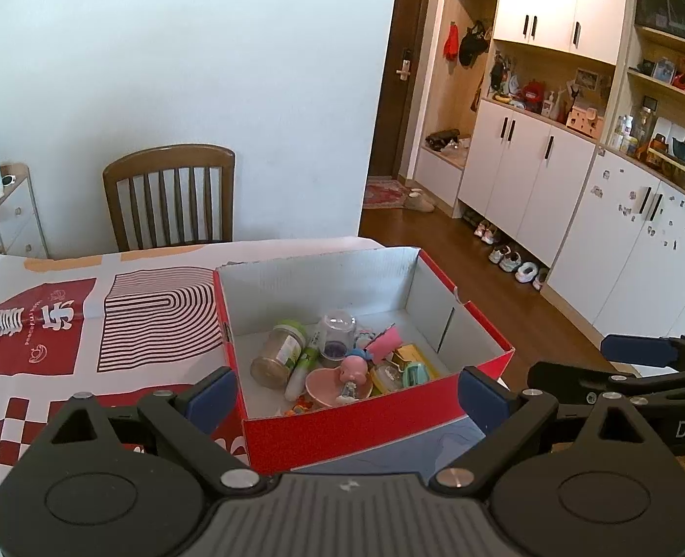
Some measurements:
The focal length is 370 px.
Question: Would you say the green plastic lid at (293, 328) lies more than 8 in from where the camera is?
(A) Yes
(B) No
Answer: A

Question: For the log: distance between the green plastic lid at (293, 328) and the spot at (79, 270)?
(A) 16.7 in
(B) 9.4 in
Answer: A

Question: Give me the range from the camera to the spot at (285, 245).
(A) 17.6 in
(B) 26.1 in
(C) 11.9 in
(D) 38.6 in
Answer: B

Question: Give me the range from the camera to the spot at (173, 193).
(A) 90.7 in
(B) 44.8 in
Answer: B

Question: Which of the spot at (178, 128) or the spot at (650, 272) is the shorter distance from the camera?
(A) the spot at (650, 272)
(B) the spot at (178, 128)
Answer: B

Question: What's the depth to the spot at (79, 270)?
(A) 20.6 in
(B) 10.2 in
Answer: A

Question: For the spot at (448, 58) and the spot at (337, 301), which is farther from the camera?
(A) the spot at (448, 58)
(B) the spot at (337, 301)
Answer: A

